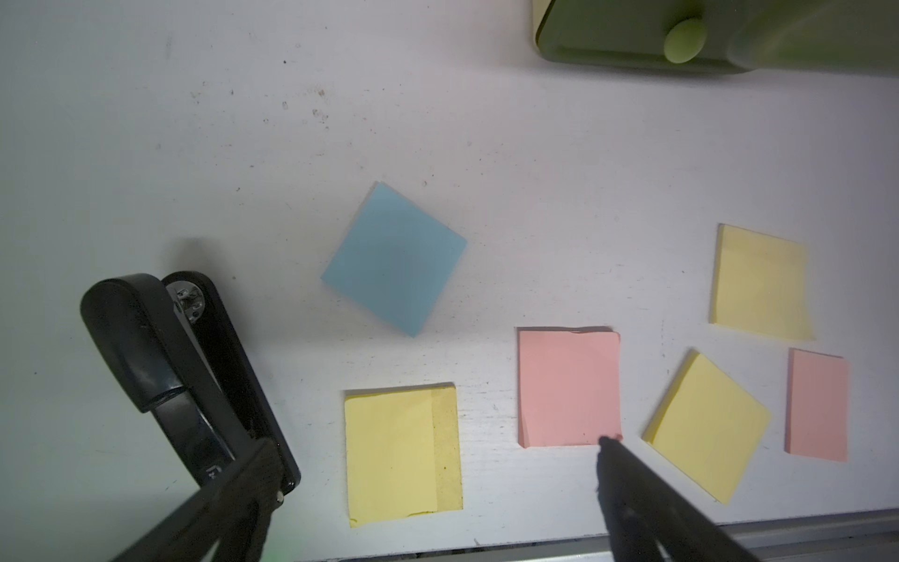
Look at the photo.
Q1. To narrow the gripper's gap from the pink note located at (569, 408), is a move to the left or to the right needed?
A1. Right.

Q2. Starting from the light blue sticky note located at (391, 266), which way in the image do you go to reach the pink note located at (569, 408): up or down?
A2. Down.

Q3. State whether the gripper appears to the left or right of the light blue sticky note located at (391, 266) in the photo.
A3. Right.

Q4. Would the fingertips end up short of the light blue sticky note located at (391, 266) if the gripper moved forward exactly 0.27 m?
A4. No.

